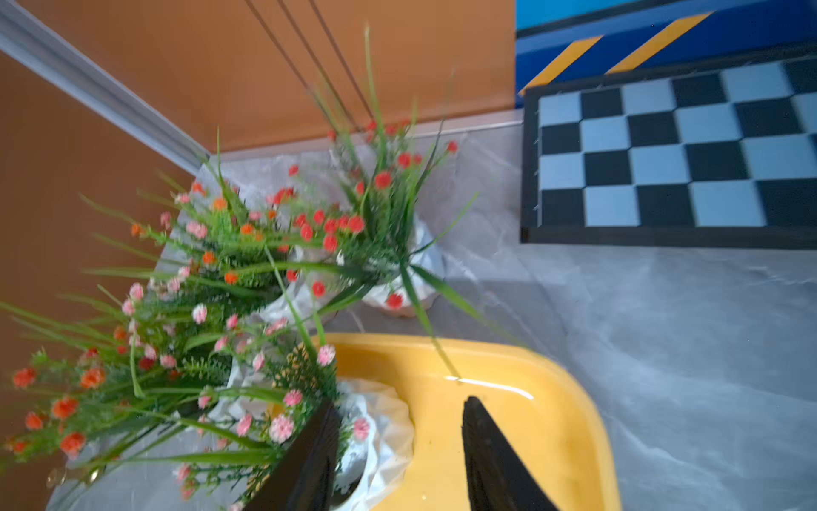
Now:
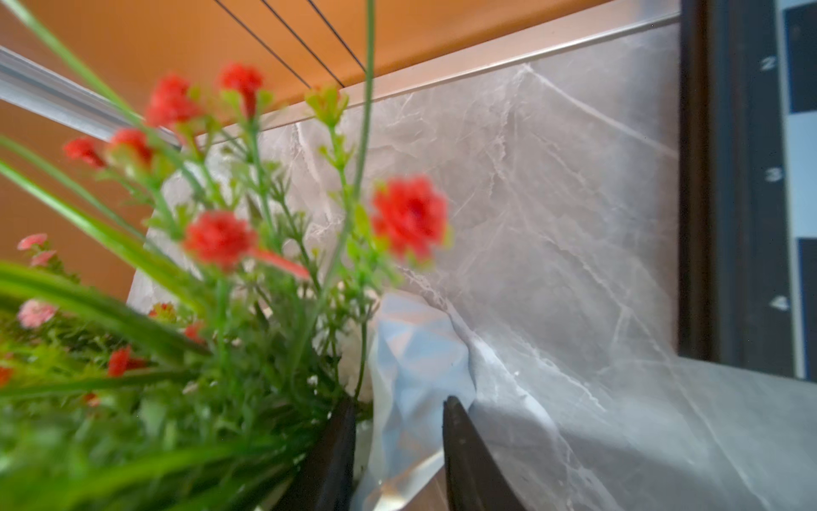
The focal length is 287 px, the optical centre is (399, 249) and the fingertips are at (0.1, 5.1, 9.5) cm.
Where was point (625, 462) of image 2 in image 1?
[502, 285]
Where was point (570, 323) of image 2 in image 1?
[483, 239]
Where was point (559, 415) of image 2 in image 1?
[478, 274]
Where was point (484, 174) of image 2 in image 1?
[446, 179]
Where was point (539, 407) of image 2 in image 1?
[470, 273]
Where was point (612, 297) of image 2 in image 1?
[499, 227]
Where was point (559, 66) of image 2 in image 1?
[479, 135]
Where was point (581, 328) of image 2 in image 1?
[487, 240]
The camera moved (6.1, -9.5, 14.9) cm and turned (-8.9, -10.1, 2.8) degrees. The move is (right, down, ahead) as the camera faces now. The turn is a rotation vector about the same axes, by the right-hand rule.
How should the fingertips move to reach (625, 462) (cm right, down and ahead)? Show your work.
Match in image 1: (502, 285)
Lens distortion: small
Corrected for the turn = (502, 285) rotated by (8.9, 10.1, -2.8) degrees = (564, 235)
Parallax in y = 235 - 462 = -227 px
Pixels from centre = 235 - 249 = -14 px
Depth = (focal length * move down - pixels from centre * move ahead) / parallax = (287 * (-9.5) - (-14) * 14.9) / (-227) = (-2726.5 - (-208.6)) / (-227) = -2517.9 / (-227) = 11.1 cm
Right of the camera ≈ 8.8 cm
Down from the camera ≈ 7.7 cm
From the fingertips = (right, down, depth) - fingertips = (8.8, 7.7, 11.1) - (0.1, 5.1, 9.5) = (8.7, 2.6, 1.6) cm
Is that point where the fingertips would close? no
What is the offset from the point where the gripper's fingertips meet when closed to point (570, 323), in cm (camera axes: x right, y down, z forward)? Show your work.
Match in image 1: (483, 239)
Lens distortion: small
Corrected for the turn = (483, 239) rotated by (8.9, 10.1, -2.8) degrees = (542, 185)
Parallax in y = 185 - 323 = -138 px
Pixels from centre = 185 - 249 = -64 px
Depth = (focal length * move down - pixels from centre * move ahead) / parallax = (287 * (-9.5) - (-64) * 14.9) / (-138) = (-2726.5 - (-953.6)) / (-138) = -1772.9 / (-138) = 12.8 cm
Right of the camera ≈ 7.6 cm
Down from the camera ≈ 3.1 cm
From the fingertips = (right, down, depth) - fingertips = (7.6, 3.1, 12.8) - (0.1, 5.1, 9.5) = (7.5, -2.0, 3.3) cm
Is that point where the fingertips would close? no
